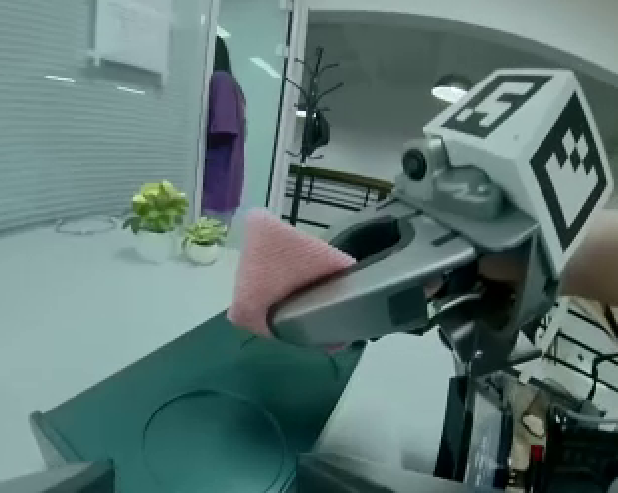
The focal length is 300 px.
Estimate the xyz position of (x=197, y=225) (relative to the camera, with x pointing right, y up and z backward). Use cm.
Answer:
(-21.2, 4.7, -56.8)

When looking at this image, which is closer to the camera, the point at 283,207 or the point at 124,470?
the point at 124,470

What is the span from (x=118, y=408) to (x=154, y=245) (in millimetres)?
430

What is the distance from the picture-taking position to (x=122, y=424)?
12.6 cm

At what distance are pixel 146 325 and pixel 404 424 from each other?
31.8 cm

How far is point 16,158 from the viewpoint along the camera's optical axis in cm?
53.3

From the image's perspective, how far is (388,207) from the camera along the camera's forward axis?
20.0 cm

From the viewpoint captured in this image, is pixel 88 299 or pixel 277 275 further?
pixel 88 299

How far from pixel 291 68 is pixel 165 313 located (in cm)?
200.4

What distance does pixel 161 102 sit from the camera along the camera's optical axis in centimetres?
98.4

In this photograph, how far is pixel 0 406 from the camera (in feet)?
0.453

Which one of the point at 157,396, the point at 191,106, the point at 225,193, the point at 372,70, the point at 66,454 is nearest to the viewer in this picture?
the point at 66,454

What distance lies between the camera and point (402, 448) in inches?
9.76

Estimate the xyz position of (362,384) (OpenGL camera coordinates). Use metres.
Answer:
(0.067, -0.151, -0.328)

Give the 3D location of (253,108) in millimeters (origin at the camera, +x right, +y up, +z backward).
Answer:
(-286, 824, -1764)

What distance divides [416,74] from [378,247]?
12.825 feet

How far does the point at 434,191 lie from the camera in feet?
0.554

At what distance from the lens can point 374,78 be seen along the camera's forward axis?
349.3 cm

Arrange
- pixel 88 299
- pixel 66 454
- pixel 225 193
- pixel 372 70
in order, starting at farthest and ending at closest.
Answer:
pixel 372 70
pixel 225 193
pixel 88 299
pixel 66 454

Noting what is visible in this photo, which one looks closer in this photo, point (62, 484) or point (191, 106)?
point (62, 484)

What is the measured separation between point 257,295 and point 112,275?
1.366 feet

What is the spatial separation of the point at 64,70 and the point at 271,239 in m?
0.911

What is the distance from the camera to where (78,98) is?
673 mm
